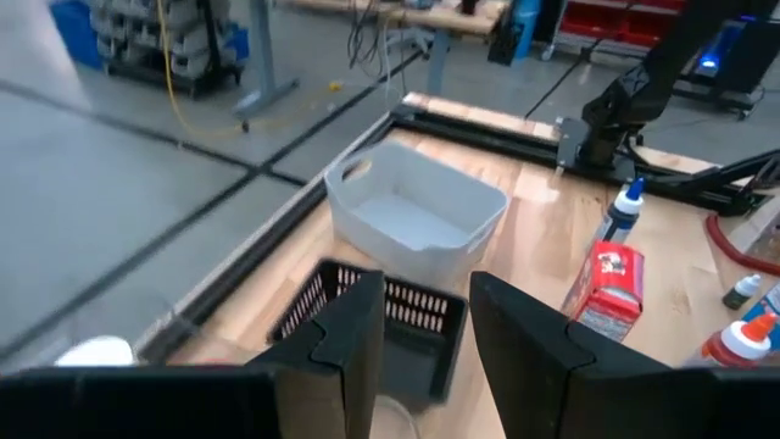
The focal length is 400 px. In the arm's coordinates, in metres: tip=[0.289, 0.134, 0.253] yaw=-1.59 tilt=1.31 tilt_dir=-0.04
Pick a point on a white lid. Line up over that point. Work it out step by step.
White lid: at (104, 351)
Where the gripper would land: below the picture
Offset right in the picture ~ -0.186 m
Offset up in the picture ~ 0.076 m
Picture right, in the arm's axes = (cos(yaw), sin(yaw)) = (cos(-1.59), sin(-1.59)) = (-0.019, -1.000)
Picture up, in the arm's axes = (-sin(yaw), cos(yaw)) = (1.000, -0.019)
Move = offset right * picture right + offset up * picture up = -0.186 * (-0.019, -1.000) + 0.076 * (1.000, -0.019) = (0.080, 0.185) m
Target = tip + move = (0.289, 0.134) + (0.080, 0.185) = (0.369, 0.319) m
Distance to move = sqrt(0.080**2 + 0.185**2) = 0.202 m
Lined up to begin with (within 0.02 m)? 0.202 >= 0.02, so no
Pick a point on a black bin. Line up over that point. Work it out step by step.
Black bin: at (427, 311)
Where the gripper would land: below the picture
Offset right in the picture ~ 0.034 m
Offset up in the picture ~ 0.195 m
Picture right, in the arm's axes = (cos(yaw), sin(yaw)) = (cos(-1.59), sin(-1.59)) = (-0.019, -1.000)
Picture up, in the arm's axes = (-sin(yaw), cos(yaw)) = (1.000, -0.019)
Move = offset right * picture right + offset up * picture up = 0.034 * (-0.019, -1.000) + 0.195 * (1.000, -0.019) = (0.194, -0.038) m
Target = tip + move = (0.289, 0.134) + (0.194, -0.038) = (0.483, 0.096) m
Distance to move = sqrt(0.194**2 + (-0.038)**2) = 0.198 m
Lined up to begin with (within 0.02 m)? 0.198 >= 0.02, so no
